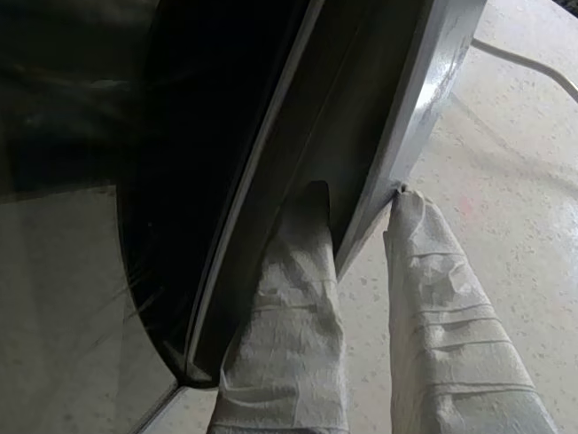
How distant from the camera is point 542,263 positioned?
0.39 m

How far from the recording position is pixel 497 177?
426mm

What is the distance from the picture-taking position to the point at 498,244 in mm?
392

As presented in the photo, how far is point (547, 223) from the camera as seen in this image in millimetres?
414

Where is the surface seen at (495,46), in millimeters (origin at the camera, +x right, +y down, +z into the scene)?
(184, -150, 503)

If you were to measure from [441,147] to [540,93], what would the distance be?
13.3 cm

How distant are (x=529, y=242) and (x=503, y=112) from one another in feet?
0.41

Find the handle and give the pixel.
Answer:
[404, 99]

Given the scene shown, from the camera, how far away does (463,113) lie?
454mm

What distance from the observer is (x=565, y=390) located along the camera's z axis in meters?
0.34

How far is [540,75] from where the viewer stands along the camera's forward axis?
0.51 metres

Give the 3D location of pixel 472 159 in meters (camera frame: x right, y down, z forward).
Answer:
(0.140, -0.043, 0.430)

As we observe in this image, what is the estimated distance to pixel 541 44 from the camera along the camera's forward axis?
0.52 meters

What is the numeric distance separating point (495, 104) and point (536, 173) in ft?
0.23

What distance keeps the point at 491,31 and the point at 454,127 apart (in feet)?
0.44
